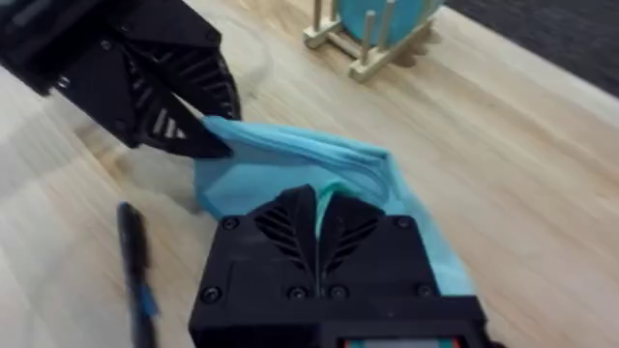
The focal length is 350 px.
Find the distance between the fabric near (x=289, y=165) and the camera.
0.223 meters
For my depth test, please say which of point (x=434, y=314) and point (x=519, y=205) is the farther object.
Point (x=519, y=205)
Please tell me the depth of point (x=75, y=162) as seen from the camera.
0.307 meters
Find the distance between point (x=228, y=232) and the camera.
0.141 meters
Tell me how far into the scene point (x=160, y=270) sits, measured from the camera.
0.260 meters
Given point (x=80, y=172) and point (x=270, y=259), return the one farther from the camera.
Point (x=80, y=172)
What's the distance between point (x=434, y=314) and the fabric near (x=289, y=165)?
0.139 meters
